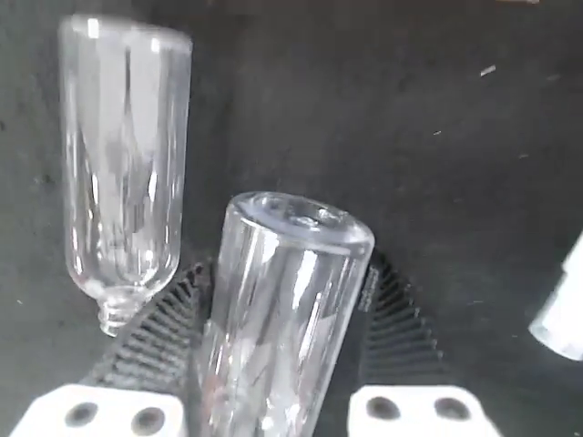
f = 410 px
- which one closer to camera, the spot at (519, 333) or the spot at (41, 88)?
- I'd say the spot at (519, 333).
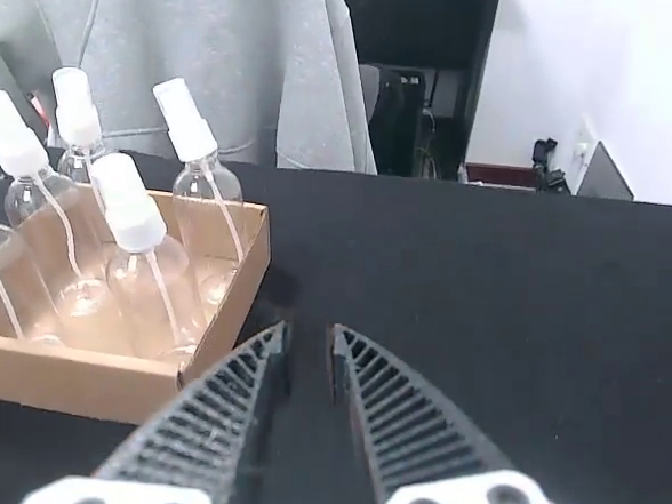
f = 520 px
- which one closer to camera, the box at pixel (105, 374) or the spot at (254, 207)?
- I'd say the box at pixel (105, 374).
